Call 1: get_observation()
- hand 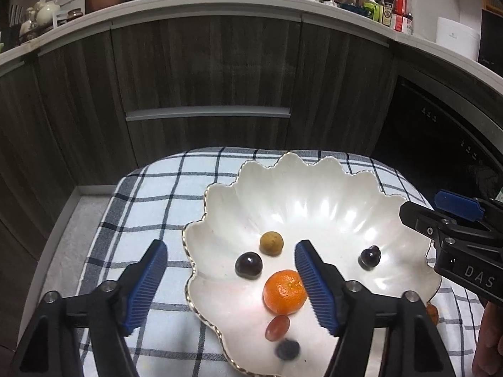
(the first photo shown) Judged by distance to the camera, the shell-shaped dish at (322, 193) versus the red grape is farther.
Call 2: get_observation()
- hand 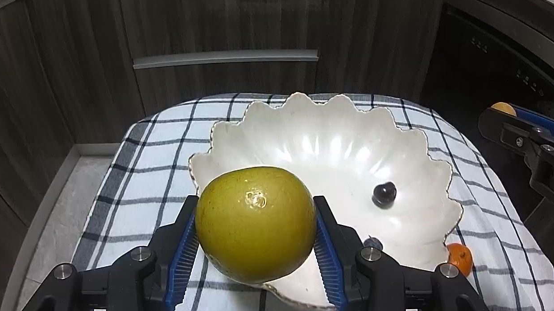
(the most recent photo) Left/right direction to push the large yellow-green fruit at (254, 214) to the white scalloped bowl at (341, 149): right.
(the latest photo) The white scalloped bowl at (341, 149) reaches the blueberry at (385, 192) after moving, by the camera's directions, 0.033 meters right, 0.045 meters down and 0.076 meters back.
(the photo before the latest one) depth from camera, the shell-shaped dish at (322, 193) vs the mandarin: farther
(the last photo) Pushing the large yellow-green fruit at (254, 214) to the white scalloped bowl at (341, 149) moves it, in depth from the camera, farther
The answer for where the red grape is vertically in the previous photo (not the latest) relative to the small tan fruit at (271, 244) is down.
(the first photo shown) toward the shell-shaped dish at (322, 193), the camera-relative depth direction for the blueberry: farther
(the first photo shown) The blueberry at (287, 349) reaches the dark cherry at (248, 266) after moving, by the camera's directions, 0.035 meters left, 0.072 meters up and 0.052 meters forward.
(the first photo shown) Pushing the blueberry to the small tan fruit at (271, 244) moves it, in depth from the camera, farther
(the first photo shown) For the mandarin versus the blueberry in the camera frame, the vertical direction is up.
